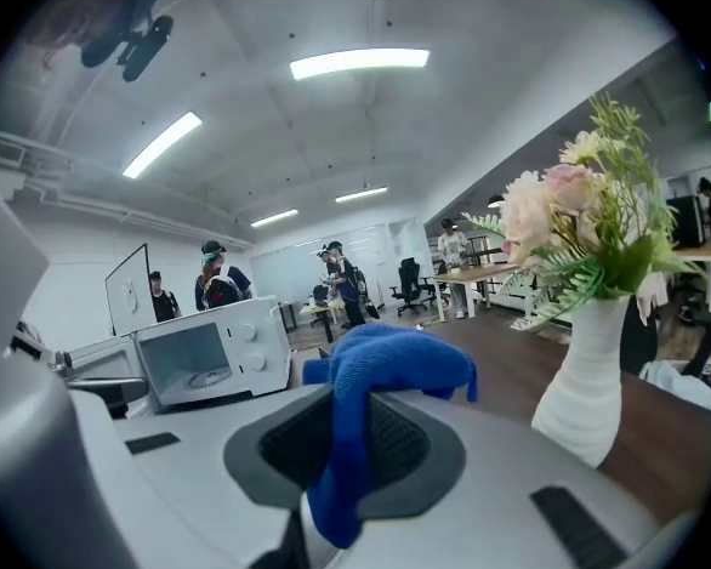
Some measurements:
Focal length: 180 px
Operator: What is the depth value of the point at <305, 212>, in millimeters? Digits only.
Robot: 5180
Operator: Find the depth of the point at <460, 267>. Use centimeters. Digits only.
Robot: 255.5
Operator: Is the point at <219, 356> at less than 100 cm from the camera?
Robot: Yep.
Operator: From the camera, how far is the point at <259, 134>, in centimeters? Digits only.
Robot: 242.5
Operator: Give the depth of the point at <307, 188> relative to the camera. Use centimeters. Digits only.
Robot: 458.7
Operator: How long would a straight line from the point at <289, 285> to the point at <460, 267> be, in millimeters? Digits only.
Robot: 4175
